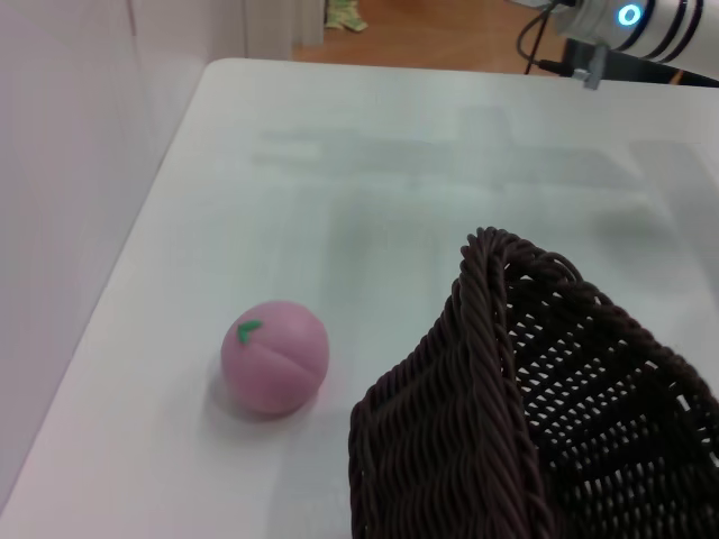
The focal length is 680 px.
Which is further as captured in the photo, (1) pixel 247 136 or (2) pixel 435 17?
(2) pixel 435 17

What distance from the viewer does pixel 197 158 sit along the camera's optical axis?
0.60 m

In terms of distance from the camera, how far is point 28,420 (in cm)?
37.6

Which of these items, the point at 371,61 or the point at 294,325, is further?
the point at 371,61

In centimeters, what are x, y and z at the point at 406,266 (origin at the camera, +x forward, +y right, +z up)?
(50.9, 4.0, 0.4)

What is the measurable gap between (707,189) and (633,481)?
1.171 feet

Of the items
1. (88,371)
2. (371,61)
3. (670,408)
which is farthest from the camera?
(371,61)

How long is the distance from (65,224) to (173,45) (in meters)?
0.26

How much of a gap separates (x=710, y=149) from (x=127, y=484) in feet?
1.88

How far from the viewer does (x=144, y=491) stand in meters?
0.37

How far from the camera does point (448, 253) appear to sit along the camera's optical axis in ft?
1.71

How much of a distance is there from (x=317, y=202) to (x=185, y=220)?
0.347ft

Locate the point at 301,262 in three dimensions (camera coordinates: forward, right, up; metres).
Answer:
(0.507, -0.037, 0.008)

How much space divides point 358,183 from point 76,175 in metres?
0.24

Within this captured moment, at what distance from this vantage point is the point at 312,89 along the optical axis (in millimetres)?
696

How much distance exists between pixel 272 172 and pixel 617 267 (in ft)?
0.95

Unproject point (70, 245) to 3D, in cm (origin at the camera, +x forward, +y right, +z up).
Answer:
(41.7, -17.0, 1.6)

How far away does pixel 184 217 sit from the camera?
538 millimetres

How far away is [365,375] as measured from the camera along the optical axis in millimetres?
433

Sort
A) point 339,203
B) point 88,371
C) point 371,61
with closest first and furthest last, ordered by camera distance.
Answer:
point 88,371 < point 339,203 < point 371,61

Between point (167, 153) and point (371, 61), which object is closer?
point (167, 153)

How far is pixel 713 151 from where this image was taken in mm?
639

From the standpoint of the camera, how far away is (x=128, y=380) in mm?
422
